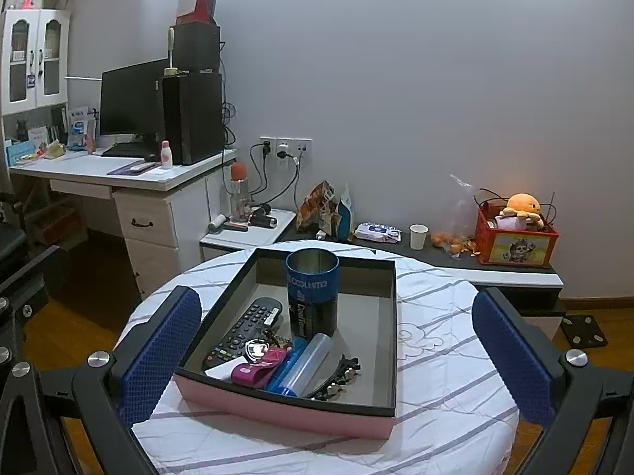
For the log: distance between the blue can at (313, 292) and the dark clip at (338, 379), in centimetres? 11.1 centimetres.
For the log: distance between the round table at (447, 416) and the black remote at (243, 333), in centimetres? 28.2 centimetres.
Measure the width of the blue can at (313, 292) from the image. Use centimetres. 6.1 centimetres.
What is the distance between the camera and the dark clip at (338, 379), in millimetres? 339 millimetres.
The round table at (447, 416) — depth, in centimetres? 29.0 centimetres.
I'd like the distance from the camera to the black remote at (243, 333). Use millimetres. 403 millimetres.
